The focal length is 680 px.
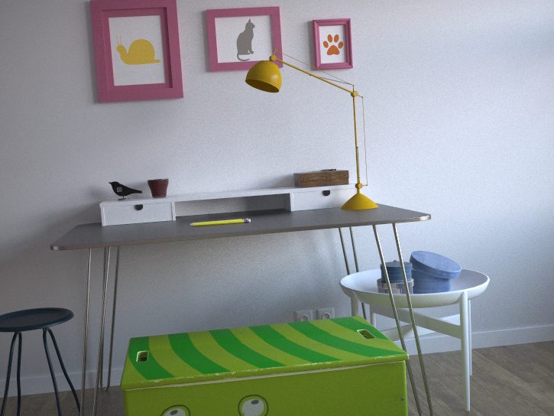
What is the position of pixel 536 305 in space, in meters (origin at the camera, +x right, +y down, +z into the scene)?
(1.26, 0.48, 3.37)

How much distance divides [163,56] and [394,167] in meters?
1.18

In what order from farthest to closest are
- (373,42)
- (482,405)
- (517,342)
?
(517,342) > (373,42) > (482,405)

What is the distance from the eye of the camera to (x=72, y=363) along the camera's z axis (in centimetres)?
303

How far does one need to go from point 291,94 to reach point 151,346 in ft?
4.70

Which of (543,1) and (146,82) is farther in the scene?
(543,1)

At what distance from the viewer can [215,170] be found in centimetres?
307

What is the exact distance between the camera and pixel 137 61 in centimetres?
297

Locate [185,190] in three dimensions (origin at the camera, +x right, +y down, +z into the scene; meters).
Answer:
(-0.42, -0.08, 3.05)

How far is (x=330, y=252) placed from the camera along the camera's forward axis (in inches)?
125

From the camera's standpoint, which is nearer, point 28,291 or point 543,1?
point 28,291

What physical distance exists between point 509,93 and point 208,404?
7.19 ft

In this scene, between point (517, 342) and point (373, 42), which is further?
point (517, 342)

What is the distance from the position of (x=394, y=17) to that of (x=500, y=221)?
3.58 feet

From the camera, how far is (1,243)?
294 centimetres

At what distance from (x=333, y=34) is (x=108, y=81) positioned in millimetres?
1037

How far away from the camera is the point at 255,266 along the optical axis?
3.13 metres

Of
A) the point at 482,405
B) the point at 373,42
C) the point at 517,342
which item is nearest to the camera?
the point at 482,405

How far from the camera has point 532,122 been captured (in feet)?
10.8

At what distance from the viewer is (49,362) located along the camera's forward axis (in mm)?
2467

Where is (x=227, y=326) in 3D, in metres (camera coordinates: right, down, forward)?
(-0.23, 0.55, 3.13)

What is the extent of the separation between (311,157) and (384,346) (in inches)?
51.1

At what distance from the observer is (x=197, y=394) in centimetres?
185
